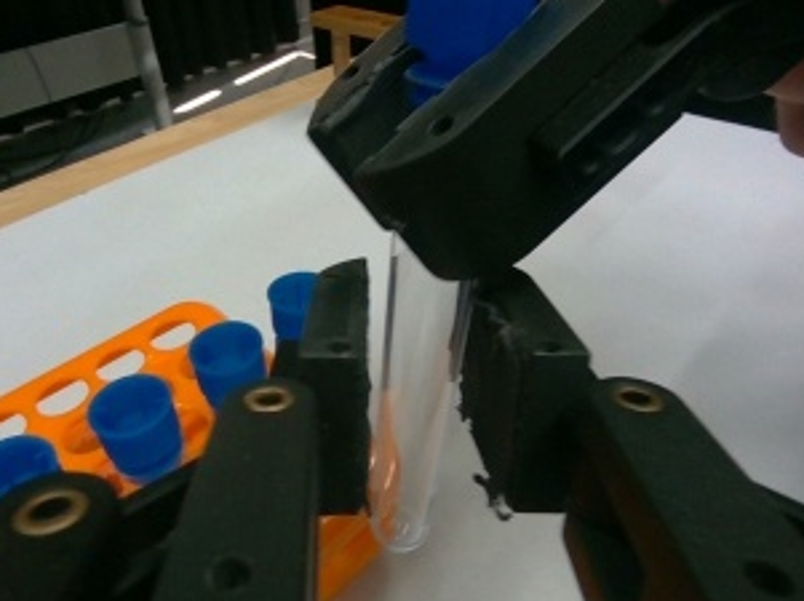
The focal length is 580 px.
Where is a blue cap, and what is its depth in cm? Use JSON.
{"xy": [132, 420], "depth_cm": 11.2}
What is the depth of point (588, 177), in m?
0.073
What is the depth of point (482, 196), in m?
0.068
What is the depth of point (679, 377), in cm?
26.8
